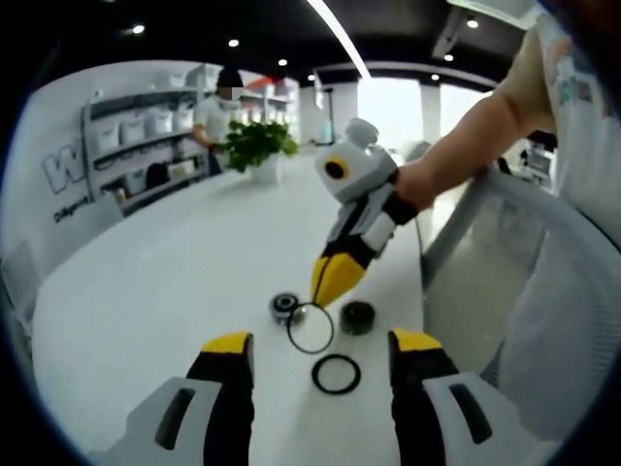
depth of the surface at (x=372, y=103) 412.7 cm
Depth reading at the surface at (x=252, y=204)? 62.8 cm
Need the farther of the surface at (x=393, y=75) and the surface at (x=366, y=298) from the camera. the surface at (x=393, y=75)
Which is closer: the surface at (x=431, y=264), the surface at (x=173, y=341)? the surface at (x=173, y=341)
Please compute the straight-line distance between the surface at (x=372, y=103) and the surface at (x=252, y=204). 497.2 cm
Is the camera more than 200 cm away from the surface at (x=440, y=121)? yes
Find the real distance, not the image one, between the surface at (x=440, y=121) and the surface at (x=173, y=341). 563.2 cm
